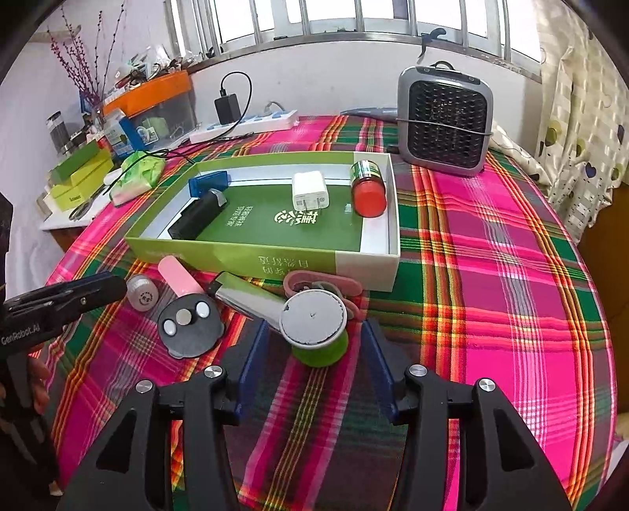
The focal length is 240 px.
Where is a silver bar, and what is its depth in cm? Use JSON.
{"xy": [248, 297], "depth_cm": 15.1}
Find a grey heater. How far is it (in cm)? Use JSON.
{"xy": [444, 122], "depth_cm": 20.8}
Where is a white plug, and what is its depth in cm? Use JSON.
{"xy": [309, 193], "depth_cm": 20.8}
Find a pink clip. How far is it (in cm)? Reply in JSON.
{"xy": [179, 281], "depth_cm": 15.4}
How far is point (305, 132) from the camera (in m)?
0.397
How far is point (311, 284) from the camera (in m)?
0.152
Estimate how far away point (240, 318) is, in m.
0.154
